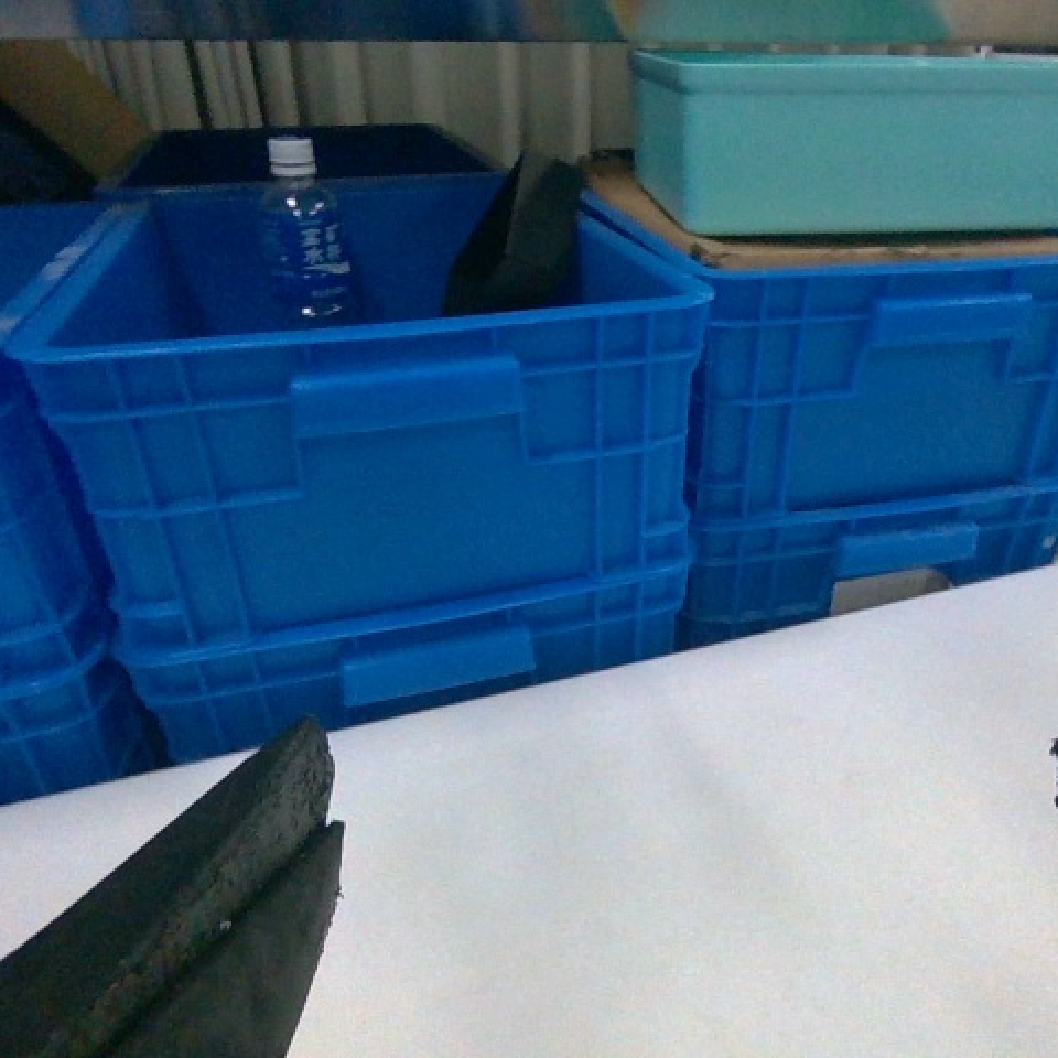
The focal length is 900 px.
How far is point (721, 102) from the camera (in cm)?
52.9
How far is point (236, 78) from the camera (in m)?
1.652
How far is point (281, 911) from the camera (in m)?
0.088
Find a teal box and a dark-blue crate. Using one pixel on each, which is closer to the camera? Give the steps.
Teal box: pixel (757, 144), depth ≈ 54.5 cm
Dark-blue crate: pixel (283, 479), depth ≈ 41.7 cm
Depths: 41.7 < 54.5
Closer: dark-blue crate
